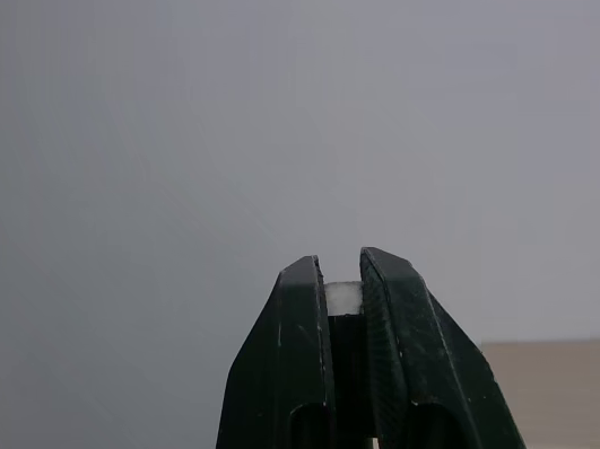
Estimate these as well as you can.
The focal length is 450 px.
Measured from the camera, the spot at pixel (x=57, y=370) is 0.837 meters away.
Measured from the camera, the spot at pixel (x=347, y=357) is 0.077 meters away.
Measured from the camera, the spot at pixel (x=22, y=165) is 0.780 meters away.
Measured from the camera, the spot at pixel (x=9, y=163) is 0.786 meters away.
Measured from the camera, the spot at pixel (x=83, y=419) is 0.842 meters away.
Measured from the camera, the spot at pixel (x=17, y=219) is 0.796 meters away.
